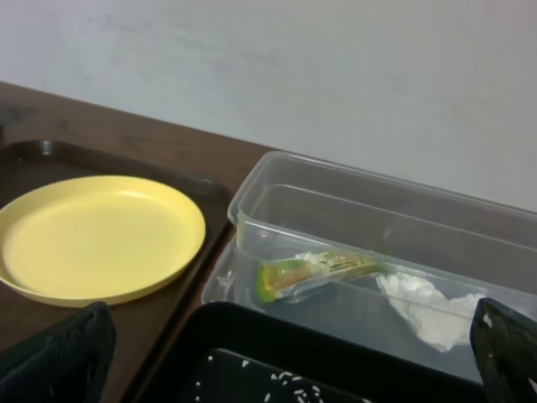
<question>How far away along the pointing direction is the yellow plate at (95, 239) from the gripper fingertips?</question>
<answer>22.6 centimeters in the pointing direction.</answer>
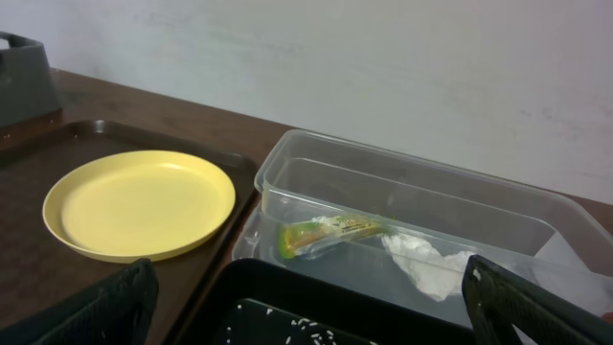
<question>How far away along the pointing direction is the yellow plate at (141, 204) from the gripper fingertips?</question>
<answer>22.6 centimeters in the pointing direction.</answer>
